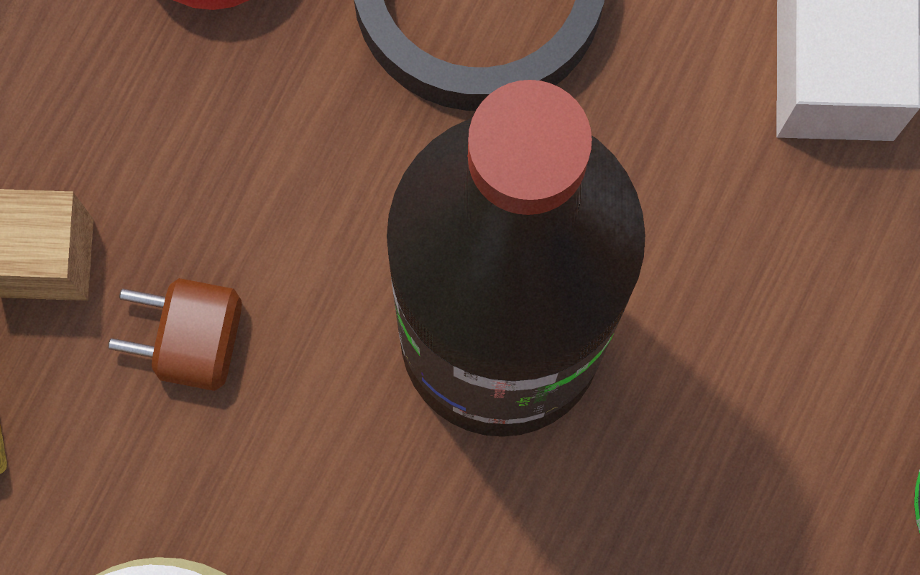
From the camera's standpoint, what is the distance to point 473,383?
699 millimetres

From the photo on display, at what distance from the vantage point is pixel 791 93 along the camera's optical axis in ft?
2.664

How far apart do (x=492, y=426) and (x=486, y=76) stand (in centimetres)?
13.2

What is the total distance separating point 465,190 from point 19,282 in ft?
0.888

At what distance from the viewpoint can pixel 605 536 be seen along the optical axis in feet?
2.694

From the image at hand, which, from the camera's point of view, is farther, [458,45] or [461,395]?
[458,45]

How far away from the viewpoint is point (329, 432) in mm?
828

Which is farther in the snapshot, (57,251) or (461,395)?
(57,251)

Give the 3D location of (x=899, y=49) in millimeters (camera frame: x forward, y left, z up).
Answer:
(803, -159, 86)

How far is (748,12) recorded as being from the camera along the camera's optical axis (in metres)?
0.858

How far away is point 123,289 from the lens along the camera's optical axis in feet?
2.699

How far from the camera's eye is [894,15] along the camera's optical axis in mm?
805

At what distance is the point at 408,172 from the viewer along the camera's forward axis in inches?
25.64

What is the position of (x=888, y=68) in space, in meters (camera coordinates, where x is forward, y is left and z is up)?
(0.801, -0.155, 0.079)

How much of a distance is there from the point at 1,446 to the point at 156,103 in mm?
143

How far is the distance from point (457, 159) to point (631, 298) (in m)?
0.232

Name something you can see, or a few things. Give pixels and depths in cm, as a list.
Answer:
- plug (189, 333): 80.8 cm

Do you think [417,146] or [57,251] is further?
[417,146]
